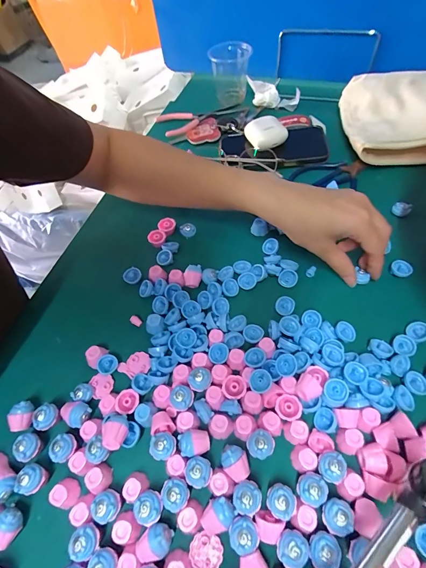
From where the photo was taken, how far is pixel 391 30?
334 millimetres

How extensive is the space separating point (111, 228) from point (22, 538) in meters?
0.31

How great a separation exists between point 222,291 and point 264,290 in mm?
46

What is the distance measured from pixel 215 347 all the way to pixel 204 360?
16 mm

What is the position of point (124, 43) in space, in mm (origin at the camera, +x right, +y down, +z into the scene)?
(-305, -829, 1065)

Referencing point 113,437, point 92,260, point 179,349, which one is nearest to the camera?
point 113,437

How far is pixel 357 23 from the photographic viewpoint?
0.36m

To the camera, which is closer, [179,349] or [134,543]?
[134,543]

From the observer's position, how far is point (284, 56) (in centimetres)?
52.3

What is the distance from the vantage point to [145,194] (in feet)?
1.16

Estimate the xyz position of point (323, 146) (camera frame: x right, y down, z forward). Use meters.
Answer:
(0.151, -0.187, 0.422)

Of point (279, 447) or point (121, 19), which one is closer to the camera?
point (279, 447)

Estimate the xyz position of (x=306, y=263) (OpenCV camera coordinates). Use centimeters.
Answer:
(10.1, -2.2, 33.3)

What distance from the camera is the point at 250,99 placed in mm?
539

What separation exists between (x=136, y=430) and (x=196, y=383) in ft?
0.21

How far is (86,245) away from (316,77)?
0.47 metres

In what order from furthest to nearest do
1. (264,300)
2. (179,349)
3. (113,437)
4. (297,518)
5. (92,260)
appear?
1. (92,260)
2. (264,300)
3. (179,349)
4. (113,437)
5. (297,518)

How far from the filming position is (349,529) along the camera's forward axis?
0.667 ft

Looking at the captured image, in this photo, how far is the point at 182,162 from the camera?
1.079 ft

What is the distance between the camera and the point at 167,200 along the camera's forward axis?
34.7 centimetres

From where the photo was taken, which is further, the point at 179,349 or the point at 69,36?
the point at 69,36

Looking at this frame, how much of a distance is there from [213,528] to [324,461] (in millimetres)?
91

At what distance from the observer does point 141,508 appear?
0.719ft
